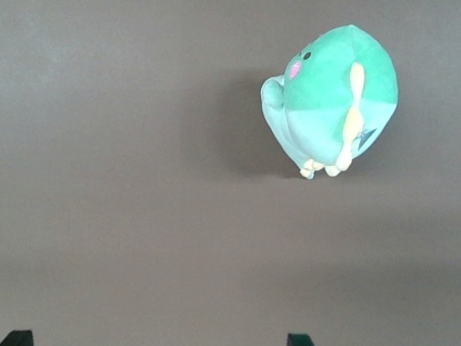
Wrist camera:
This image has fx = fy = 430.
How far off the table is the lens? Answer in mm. It's 567 millimetres up.
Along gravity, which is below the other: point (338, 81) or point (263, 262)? Point (263, 262) is lower.
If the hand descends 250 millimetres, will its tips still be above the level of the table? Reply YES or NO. YES
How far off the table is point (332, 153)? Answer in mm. Its height is 162 millimetres.
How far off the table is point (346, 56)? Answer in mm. Its height is 172 millimetres.
